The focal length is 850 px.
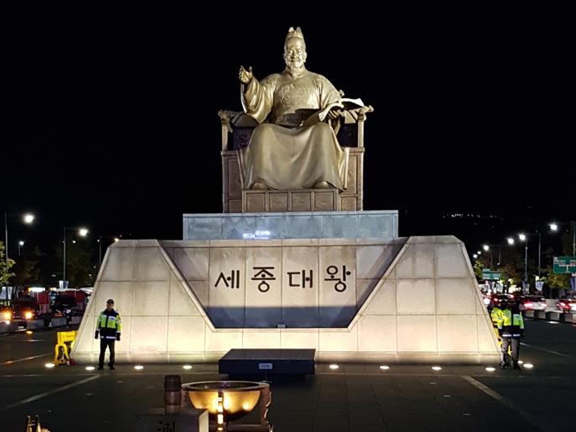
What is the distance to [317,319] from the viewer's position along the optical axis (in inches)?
619

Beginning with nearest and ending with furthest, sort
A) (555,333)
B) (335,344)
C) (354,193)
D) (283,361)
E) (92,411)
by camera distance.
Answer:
(92,411)
(283,361)
(335,344)
(354,193)
(555,333)

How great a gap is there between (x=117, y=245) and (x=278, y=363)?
4.98 metres

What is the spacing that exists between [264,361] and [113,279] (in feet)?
15.1

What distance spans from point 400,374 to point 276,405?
3849 millimetres

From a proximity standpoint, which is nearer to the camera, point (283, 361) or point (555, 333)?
point (283, 361)

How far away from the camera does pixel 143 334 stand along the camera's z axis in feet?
50.5

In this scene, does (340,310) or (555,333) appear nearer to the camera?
(340,310)

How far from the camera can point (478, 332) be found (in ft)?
49.0

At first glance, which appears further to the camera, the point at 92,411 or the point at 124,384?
the point at 124,384

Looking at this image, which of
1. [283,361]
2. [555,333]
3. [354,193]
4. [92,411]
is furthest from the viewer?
[555,333]

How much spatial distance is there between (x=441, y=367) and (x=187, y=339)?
4.52m

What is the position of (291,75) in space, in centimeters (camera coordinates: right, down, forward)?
(8, -330, 1984)

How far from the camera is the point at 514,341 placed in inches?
594

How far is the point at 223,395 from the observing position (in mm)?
6691

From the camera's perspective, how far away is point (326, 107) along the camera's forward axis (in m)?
18.4

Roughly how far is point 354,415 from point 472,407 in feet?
5.21

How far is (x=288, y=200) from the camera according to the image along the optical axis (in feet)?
57.0

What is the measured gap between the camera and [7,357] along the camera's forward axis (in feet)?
58.6

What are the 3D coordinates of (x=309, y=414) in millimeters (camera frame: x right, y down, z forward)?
(246, 2271, 9680)

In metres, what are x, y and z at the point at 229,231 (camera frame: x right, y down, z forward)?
(-1.16, 0.31, 16.73)

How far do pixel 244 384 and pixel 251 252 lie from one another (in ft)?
28.8

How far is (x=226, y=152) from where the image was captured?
61.3 feet
